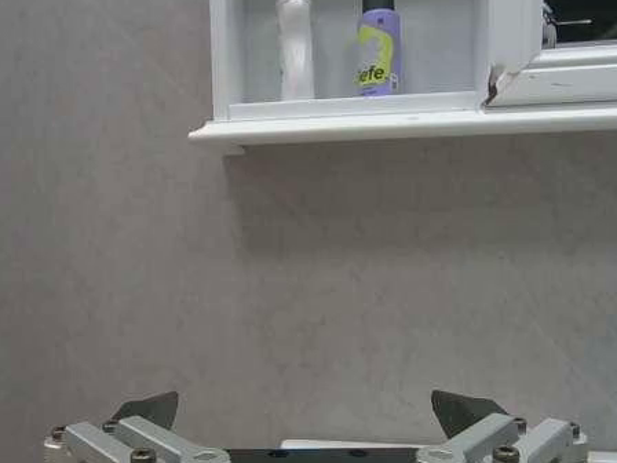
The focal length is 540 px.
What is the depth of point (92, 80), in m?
0.654
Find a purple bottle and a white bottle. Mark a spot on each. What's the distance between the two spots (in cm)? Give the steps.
Purple bottle: at (380, 22), depth ≈ 53.2 cm
White bottle: at (292, 4), depth ≈ 54.9 cm
Difference in the image plane ≈ 9.0 cm
Depth difference = 54.9 - 53.2 = 1.7 cm
Straight-line distance = √(difference in the image plane² + depth difference²) = √(9.0² + 1.7²) = 9.2 cm
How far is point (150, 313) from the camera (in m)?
0.685
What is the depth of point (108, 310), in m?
0.691
